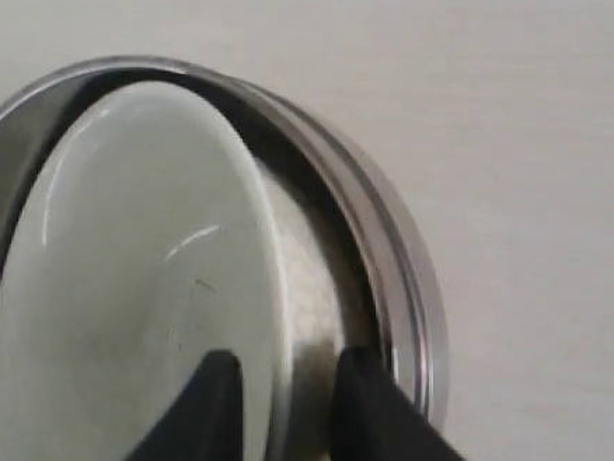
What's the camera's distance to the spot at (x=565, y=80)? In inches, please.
7.4 inches.
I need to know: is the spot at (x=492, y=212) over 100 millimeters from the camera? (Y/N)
Y.
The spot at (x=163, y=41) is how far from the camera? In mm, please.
252 millimeters.
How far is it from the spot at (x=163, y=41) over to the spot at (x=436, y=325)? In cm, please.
14.2 centimeters.
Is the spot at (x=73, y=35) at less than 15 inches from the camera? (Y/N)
Y.
